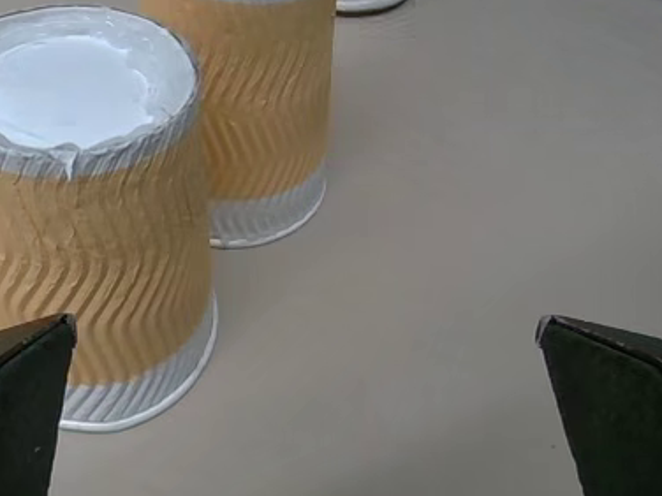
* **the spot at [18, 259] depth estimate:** 13.6cm
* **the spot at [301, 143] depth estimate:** 20.8cm
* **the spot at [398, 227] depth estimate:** 23.8cm
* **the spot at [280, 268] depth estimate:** 21.9cm
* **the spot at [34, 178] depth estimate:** 12.4cm
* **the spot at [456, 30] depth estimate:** 32.1cm
